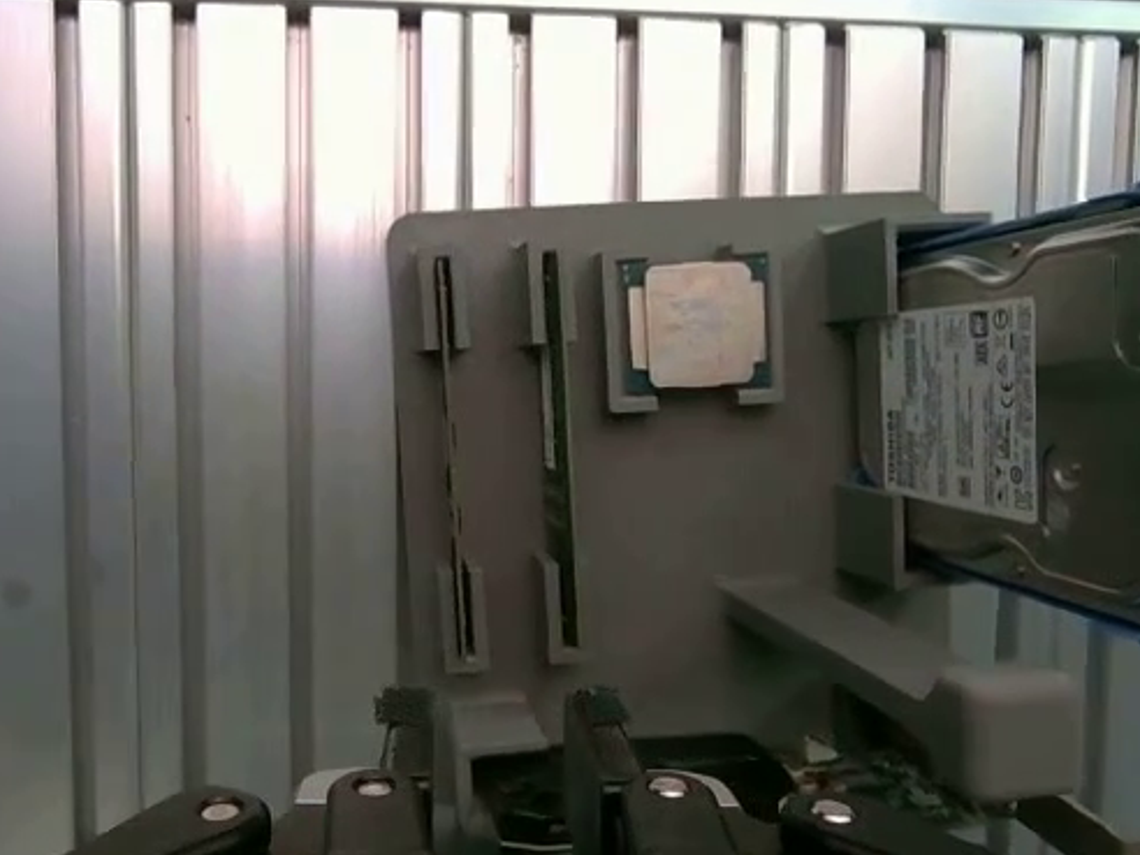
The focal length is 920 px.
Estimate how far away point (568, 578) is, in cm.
31.4
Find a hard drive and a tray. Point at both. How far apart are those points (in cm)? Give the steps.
Hard drive: pixel (1032, 439), depth ≈ 24.6 cm
Tray: pixel (698, 541), depth ≈ 33.7 cm
Difference across the image ≈ 7.6 cm
Depth difference = 33.7 - 24.6 = 9.1 cm
Distance = √(difference across the image² + depth difference²) = √(7.6² + 9.1²) = 11.9 cm
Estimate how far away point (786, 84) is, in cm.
33.9
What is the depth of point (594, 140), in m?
0.333
